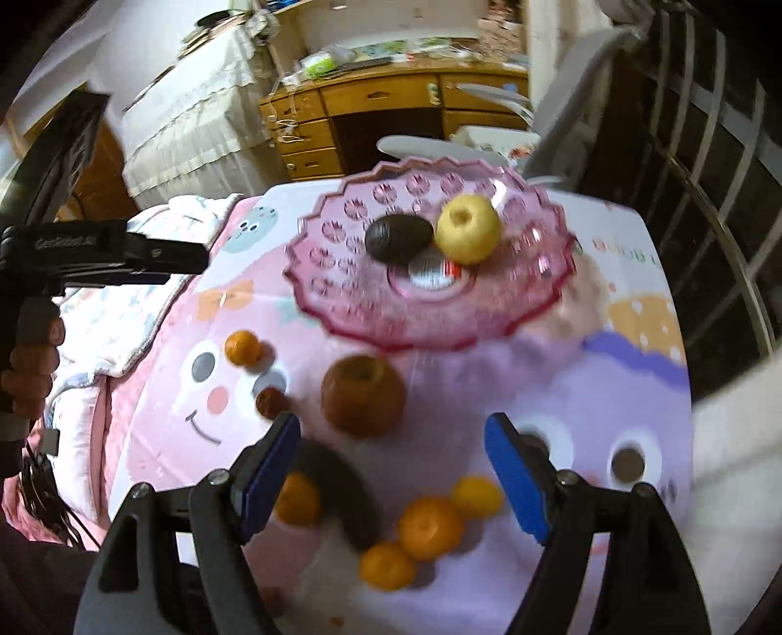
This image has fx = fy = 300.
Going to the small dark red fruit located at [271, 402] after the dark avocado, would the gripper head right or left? left
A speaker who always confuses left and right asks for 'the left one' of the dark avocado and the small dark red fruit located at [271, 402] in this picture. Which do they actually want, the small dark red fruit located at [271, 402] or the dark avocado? the dark avocado
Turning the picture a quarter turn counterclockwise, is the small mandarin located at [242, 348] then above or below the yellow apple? below
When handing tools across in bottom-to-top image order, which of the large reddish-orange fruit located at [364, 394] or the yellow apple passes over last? the yellow apple
